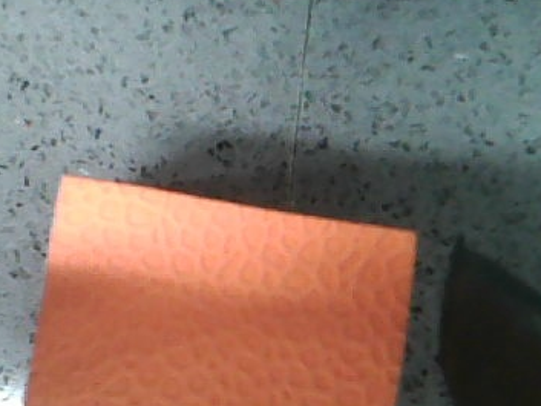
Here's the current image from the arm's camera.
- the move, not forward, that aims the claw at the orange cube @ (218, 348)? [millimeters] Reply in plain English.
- 3 mm to the right and 8 mm down, then it's aligned.
